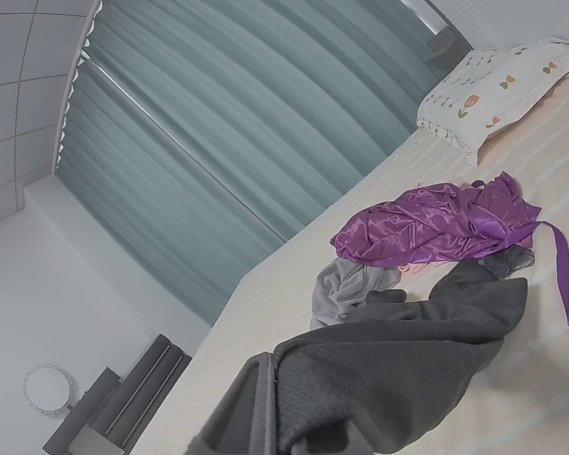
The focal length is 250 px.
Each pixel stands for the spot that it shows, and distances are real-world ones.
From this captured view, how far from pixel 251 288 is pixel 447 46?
166.5 cm

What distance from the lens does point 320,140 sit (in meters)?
1.559

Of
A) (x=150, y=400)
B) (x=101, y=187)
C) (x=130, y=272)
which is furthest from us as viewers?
(x=130, y=272)

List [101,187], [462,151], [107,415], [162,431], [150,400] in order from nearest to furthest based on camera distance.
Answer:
1. [462,151]
2. [162,431]
3. [107,415]
4. [150,400]
5. [101,187]

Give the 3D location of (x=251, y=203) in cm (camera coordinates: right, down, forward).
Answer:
(-25.1, -18.3, 190.5)

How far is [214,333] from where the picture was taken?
129.9 cm

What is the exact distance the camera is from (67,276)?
7.344 feet

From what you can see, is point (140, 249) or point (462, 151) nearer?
point (462, 151)

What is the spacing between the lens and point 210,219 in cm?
208.5

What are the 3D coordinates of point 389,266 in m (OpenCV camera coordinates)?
(0.221, 0.081, 0.505)

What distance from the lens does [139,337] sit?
2455 millimetres

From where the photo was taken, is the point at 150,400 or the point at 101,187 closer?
the point at 150,400

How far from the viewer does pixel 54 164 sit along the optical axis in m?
2.306

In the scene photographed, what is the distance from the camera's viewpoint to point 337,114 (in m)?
1.454

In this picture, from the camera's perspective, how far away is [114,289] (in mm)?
2325

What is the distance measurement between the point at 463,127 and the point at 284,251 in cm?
111.3

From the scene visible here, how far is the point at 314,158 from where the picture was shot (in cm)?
162.4

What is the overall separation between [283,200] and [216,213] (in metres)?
0.591

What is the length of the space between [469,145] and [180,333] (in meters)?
2.971

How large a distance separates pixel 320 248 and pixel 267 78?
1.131m

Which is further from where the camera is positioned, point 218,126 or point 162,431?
point 218,126

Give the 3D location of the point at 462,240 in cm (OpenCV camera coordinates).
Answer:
(30.8, 2.3, 38.6)

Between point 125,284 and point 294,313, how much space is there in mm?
2460
